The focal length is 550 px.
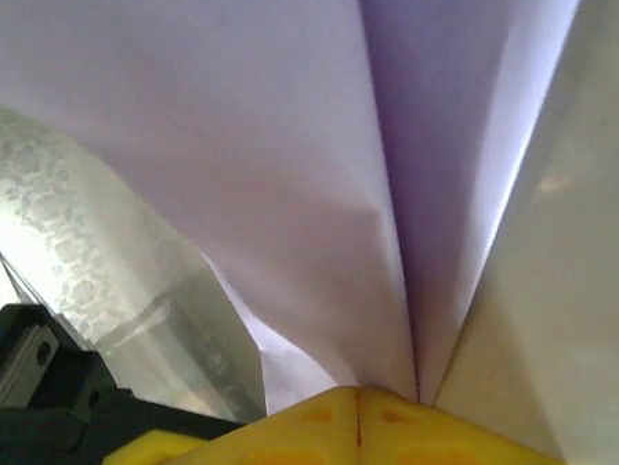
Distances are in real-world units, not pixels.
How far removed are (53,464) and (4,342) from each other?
0.040 meters

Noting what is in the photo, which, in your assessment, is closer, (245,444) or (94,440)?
(245,444)

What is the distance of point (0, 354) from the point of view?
0.473 feet

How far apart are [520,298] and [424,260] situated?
1.7 centimetres

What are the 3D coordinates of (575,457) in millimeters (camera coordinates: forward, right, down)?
(62, 31, 26)

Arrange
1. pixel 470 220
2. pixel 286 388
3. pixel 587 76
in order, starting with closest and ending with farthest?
pixel 587 76
pixel 470 220
pixel 286 388

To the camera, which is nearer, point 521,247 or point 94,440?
point 521,247

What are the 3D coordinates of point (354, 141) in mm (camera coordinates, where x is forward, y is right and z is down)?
(71, 6, -12)

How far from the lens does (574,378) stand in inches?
2.26

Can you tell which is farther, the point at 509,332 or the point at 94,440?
the point at 94,440

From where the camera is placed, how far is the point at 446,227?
67mm

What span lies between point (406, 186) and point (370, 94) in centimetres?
1.3

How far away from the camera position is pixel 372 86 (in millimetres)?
66

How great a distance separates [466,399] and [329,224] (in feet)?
0.105

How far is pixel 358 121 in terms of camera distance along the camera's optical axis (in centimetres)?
7.0

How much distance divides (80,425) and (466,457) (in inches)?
3.65

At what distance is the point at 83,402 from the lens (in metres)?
0.157

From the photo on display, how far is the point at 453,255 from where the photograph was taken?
0.068m

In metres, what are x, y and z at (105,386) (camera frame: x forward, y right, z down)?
(0.168, -0.060, 0.046)

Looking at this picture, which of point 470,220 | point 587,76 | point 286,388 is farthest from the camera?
point 286,388

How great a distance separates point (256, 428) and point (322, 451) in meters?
0.011

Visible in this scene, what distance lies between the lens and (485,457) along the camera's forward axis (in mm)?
67

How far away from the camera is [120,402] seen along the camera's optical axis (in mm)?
134
